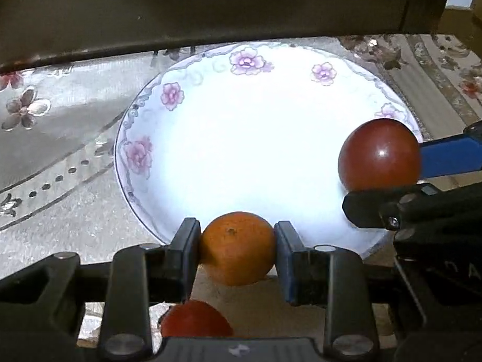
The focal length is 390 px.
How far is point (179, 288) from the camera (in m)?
0.10
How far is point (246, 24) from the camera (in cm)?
32.3
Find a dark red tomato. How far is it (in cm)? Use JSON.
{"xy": [380, 154], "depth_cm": 16.9}
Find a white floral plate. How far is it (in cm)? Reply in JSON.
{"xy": [247, 127], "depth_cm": 26.2}
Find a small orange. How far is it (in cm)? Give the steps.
Position in the image: (238, 244)
Edge pixels: (237, 212), (237, 285)
Apparent size = 285 - 212 = 73 px
Physical size ≈ 2.8 cm
Distance from the camera = focal length × physical size / apparent size = 390 × 2.8 / 73 = 15.0 cm
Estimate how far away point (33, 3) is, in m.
0.27
